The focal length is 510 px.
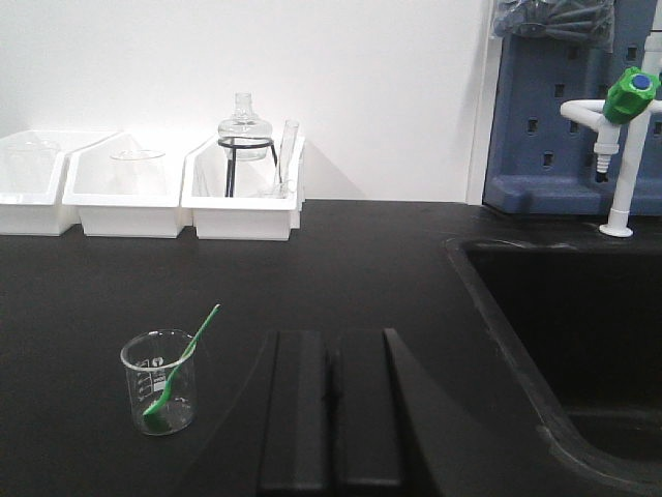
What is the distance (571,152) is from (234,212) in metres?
0.565

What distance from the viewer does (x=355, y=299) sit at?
1.831 ft

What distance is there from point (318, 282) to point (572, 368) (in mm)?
434

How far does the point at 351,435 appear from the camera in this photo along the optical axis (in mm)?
84

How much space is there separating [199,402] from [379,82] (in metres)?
0.613

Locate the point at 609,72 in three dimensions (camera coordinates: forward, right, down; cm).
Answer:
(80.9, 43.8, -25.0)

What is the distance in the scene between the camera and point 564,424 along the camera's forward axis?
378 millimetres

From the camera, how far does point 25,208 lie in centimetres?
69.4

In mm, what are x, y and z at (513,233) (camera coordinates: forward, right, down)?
(763, 272, 2)

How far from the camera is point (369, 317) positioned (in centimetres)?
52.3

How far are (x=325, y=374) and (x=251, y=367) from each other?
1.183 ft

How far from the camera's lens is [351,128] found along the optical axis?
0.872 metres

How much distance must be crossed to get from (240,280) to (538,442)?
1.166 feet

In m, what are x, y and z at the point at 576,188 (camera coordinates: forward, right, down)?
(0.826, 0.395, -0.070)

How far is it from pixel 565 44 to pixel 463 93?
0.162 m

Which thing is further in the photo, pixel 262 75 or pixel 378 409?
pixel 262 75

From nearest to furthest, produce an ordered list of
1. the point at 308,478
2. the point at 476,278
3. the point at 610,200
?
the point at 308,478
the point at 476,278
the point at 610,200

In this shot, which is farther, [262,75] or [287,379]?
[262,75]

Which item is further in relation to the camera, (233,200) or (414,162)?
(414,162)

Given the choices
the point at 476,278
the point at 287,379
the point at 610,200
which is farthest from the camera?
the point at 610,200

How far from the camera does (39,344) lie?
18.46 inches

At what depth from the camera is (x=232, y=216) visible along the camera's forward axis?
2.285 feet

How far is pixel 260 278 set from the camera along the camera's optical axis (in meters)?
0.605
